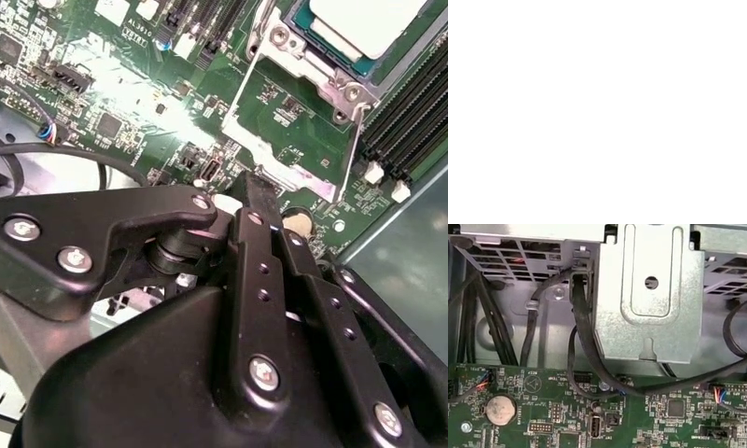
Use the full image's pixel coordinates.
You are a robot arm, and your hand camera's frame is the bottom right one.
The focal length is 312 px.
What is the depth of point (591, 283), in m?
0.159
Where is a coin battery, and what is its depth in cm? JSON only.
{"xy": [500, 408], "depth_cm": 21.2}
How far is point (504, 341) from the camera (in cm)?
23.1
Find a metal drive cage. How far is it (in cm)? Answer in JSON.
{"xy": [650, 270], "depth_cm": 14.1}
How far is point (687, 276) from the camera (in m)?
0.141
